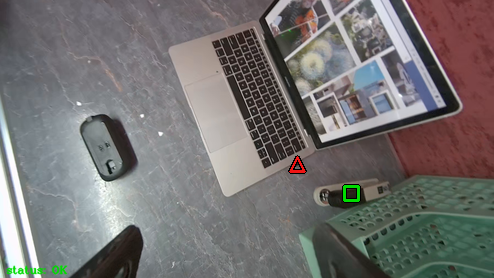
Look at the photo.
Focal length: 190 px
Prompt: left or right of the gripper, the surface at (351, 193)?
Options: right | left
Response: right

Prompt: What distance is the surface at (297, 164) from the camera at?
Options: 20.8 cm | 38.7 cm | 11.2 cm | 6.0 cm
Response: 38.7 cm

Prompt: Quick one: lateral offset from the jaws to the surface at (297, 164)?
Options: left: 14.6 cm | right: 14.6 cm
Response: right: 14.6 cm

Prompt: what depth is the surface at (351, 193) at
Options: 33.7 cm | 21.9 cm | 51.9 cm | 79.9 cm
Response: 33.7 cm

